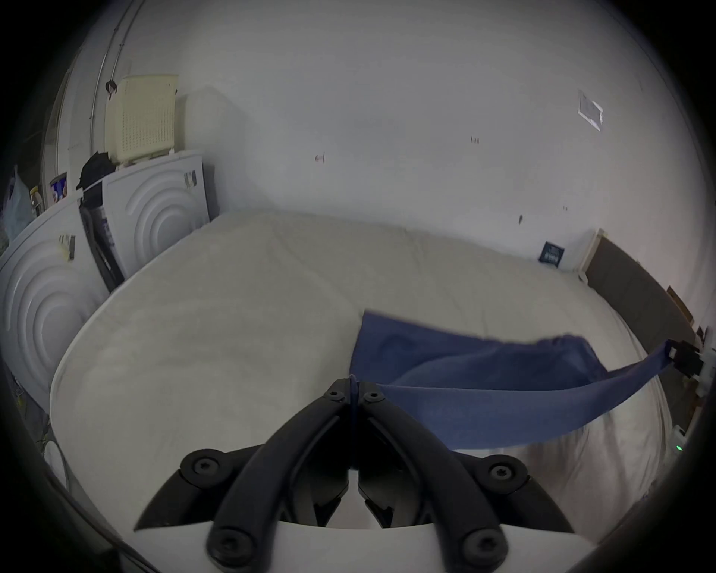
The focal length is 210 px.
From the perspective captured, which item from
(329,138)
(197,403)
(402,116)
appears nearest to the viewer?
(197,403)

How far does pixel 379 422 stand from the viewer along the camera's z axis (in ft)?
0.228

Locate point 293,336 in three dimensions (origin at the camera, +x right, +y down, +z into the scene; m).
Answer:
(-0.111, 0.083, 0.346)

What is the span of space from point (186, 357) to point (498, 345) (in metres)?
0.587

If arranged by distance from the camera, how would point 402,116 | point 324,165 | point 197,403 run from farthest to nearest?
point 324,165 → point 402,116 → point 197,403

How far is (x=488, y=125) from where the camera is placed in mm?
602

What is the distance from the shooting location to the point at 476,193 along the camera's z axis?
2.588 ft

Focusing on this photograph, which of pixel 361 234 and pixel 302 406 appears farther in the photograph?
pixel 361 234

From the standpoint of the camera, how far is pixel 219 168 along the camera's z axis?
86.6cm

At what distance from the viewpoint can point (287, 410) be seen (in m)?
0.245

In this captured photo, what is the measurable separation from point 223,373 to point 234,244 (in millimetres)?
460

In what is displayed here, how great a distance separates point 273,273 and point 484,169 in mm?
917

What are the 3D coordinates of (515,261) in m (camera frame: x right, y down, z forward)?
(0.694, -0.116, 0.774)

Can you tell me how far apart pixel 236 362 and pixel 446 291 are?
1.576 feet

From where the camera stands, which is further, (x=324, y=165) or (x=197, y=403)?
(x=324, y=165)

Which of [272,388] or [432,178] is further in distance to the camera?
[432,178]

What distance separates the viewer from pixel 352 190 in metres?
0.877

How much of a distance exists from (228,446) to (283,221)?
762 millimetres

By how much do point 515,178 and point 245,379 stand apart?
3.811 ft

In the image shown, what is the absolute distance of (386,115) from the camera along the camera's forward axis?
2.191 ft

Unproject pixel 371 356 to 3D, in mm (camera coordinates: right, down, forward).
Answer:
(21, 110, 326)

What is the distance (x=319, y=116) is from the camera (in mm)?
699

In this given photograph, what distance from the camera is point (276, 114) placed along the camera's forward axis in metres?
0.701
